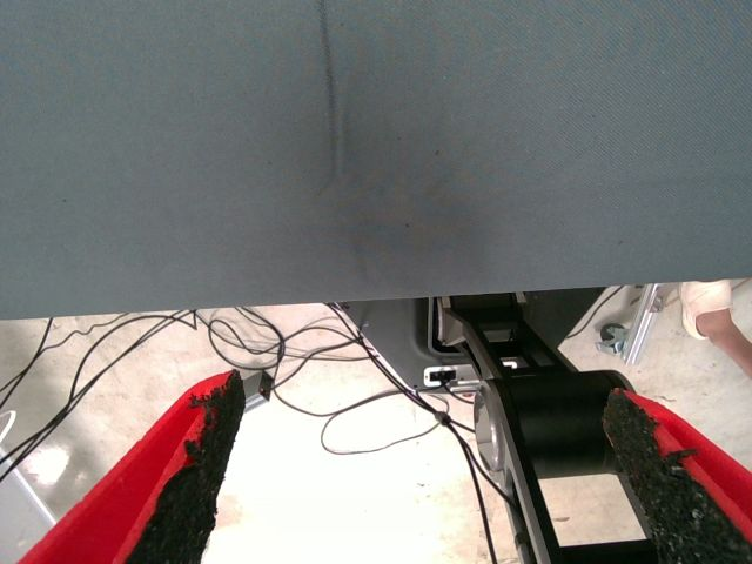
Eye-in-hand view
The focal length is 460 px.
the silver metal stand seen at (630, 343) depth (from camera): 1300 millimetres
